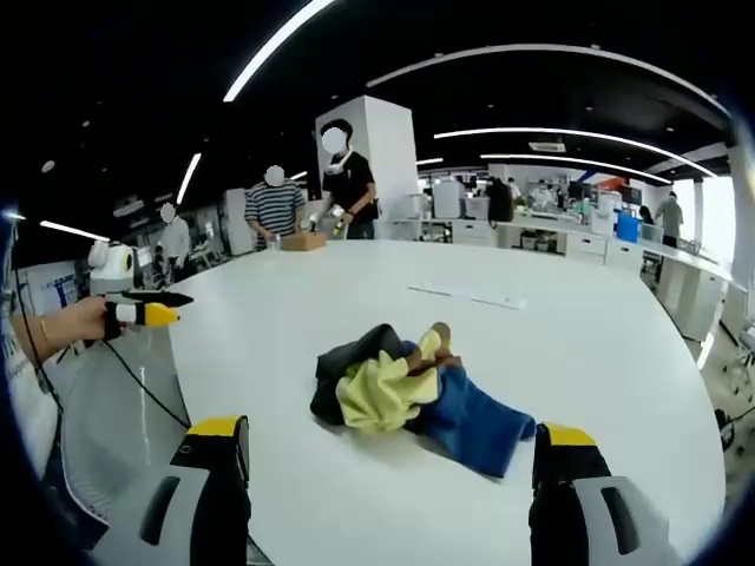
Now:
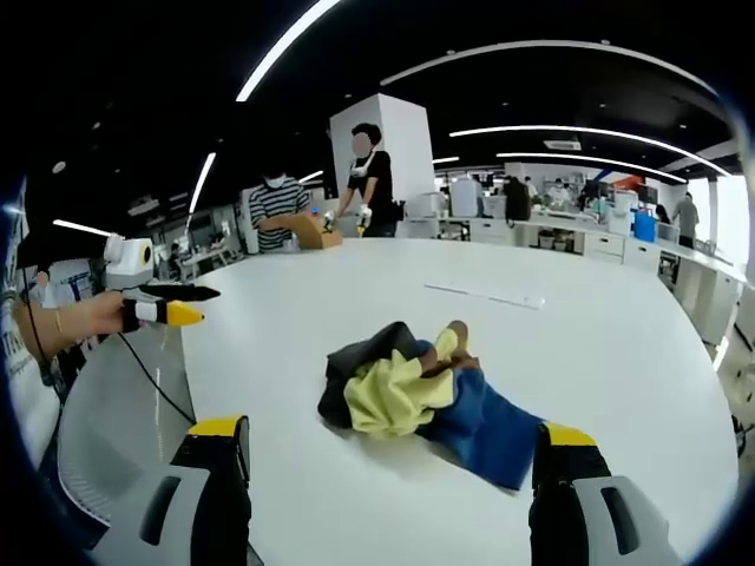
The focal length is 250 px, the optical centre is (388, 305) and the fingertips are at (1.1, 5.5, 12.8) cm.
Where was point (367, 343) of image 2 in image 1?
[355, 345]
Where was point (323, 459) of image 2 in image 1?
[318, 455]
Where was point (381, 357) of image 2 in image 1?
[369, 358]
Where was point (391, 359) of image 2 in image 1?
[378, 359]
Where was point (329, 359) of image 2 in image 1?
[319, 360]
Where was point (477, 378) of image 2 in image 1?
[460, 376]
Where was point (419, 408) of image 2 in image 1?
[406, 404]
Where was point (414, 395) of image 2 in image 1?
[402, 392]
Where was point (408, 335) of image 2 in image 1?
[394, 336]
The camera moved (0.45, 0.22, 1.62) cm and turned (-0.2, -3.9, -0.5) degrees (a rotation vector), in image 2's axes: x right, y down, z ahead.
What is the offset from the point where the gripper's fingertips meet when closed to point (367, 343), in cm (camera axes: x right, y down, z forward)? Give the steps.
Same point in image 1: (355, 345)
Lens distortion: small
Corrected for the turn = (355, 345) rotated by (0.2, 3.9, 0.5) degrees = (372, 344)
Parallax in x = 372 - 367 = 5 px, too small to triangulate
Estimated depth ≈ 27.7 cm
Right of the camera = (x - centre x) × depth / focal length = (367 - 388) × 27.7 / 250 = -2.3 cm
Down from the camera = (y - centre y) × depth / focal length = (343 - 305) × 27.7 / 250 = 4.2 cm
Offset = (right, down, depth) - fingertips = (-2.3, 4.2, 27.7) - (1.1, 5.5, 12.8) = (-3.4, -1.3, 14.9) cm
Is that point where the fingertips would close? no
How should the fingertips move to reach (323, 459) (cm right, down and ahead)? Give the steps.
Same point in image 1: (318, 455)
Lens distortion: too large to triangulate
Estimated depth ≈ 20.8 cm
Right of the camera ≈ -6.3 cm
Down from the camera ≈ 15.2 cm
Offset = (right, down, depth) - fingertips = (-6.3, 15.2, 20.8) - (1.1, 5.5, 12.8) = (-7.4, 9.7, 8.0) cm
Is that point where the fingertips would close? no
